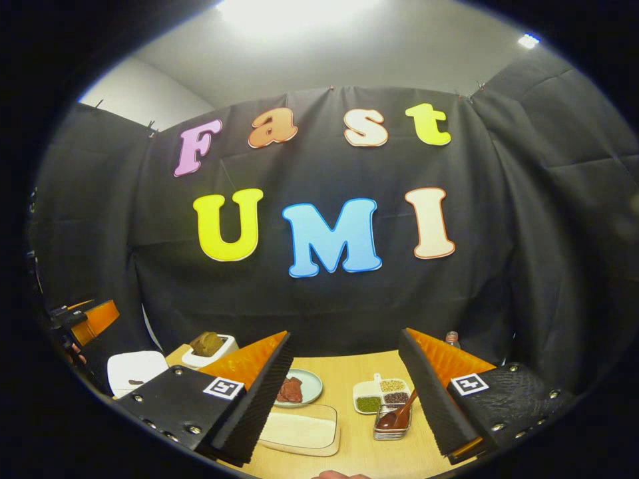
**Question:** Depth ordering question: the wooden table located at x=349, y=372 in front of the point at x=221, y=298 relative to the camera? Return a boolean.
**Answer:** True

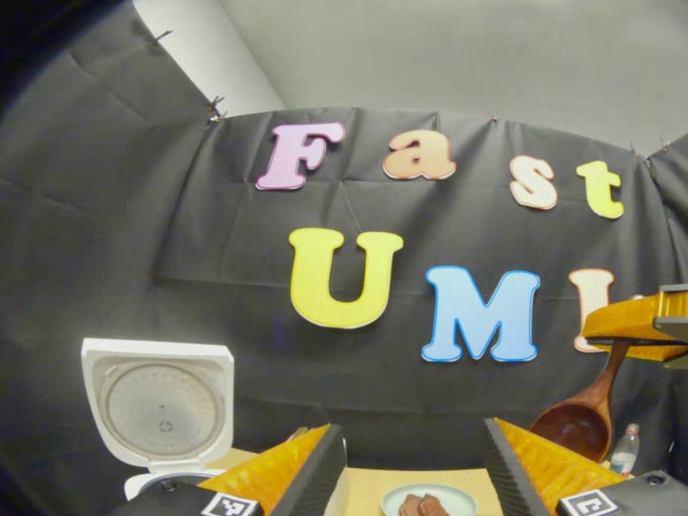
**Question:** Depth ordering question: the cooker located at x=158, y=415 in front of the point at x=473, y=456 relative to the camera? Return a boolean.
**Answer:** True

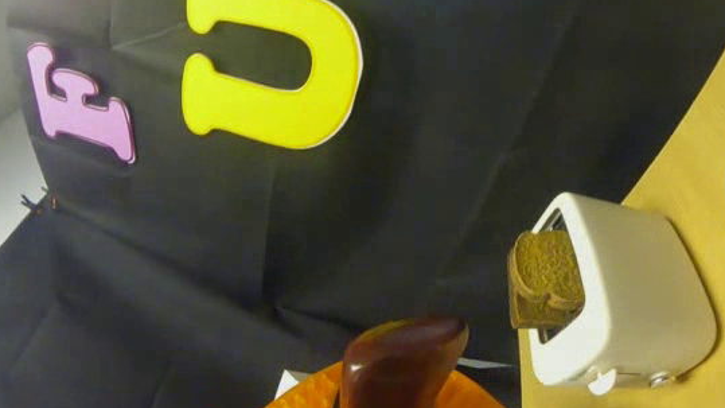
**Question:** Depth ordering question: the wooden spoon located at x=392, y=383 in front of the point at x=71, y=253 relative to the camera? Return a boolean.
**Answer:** True

